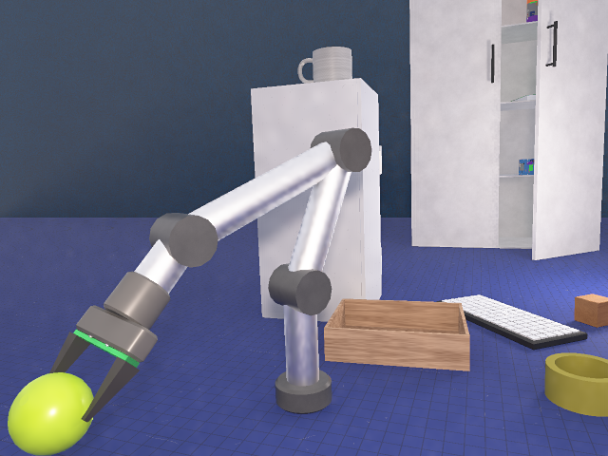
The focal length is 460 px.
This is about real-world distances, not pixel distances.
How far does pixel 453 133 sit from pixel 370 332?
129.4 centimetres

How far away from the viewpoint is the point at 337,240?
100.6 centimetres

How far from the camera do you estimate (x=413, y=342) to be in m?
0.78

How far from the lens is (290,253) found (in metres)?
1.04

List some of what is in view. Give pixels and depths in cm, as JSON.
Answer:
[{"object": "cube", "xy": [591, 310], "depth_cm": 94.6}, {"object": "bin", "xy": [398, 342], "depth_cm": 78.7}, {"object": "keyboard", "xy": [517, 323], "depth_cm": 93.4}, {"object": "mug", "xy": [329, 65], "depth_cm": 102.8}]

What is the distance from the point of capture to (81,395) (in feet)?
1.54

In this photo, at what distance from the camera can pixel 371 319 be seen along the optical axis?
38.76 inches

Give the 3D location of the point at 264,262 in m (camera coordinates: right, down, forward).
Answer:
(-0.092, 0.081, 1.067)

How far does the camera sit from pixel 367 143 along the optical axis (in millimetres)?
675

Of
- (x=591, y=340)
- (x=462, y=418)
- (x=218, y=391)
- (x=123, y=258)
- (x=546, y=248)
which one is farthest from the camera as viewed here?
(x=123, y=258)

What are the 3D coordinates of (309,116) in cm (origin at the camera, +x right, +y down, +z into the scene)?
(1.1, -24.1, 99.0)

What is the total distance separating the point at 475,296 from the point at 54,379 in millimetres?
947

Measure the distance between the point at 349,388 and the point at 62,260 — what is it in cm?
165.7

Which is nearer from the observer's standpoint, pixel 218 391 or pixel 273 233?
pixel 218 391

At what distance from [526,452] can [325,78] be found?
0.81 m

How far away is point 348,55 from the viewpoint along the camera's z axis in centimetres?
104.0

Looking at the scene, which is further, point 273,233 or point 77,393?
point 273,233

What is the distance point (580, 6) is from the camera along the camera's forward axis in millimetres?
1564
